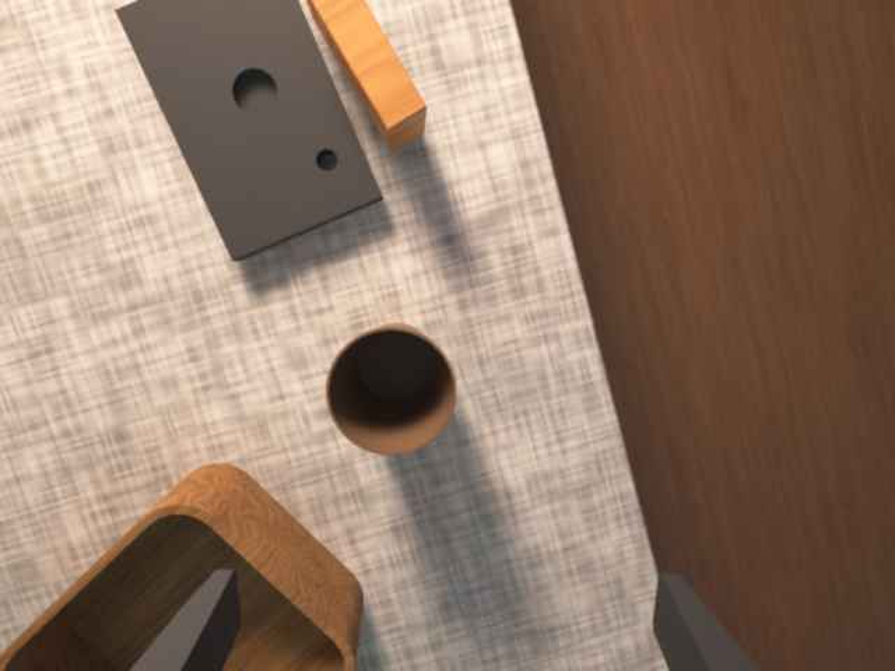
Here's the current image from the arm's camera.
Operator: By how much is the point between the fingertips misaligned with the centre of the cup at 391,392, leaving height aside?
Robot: approx. 21 mm
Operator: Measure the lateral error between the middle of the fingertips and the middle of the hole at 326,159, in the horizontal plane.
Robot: approx. 145 mm
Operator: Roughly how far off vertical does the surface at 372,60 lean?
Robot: approx. 90 degrees
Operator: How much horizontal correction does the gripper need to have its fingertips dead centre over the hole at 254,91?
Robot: approx. 206 mm
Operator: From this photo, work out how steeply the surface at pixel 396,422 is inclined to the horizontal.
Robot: approx. 86 degrees
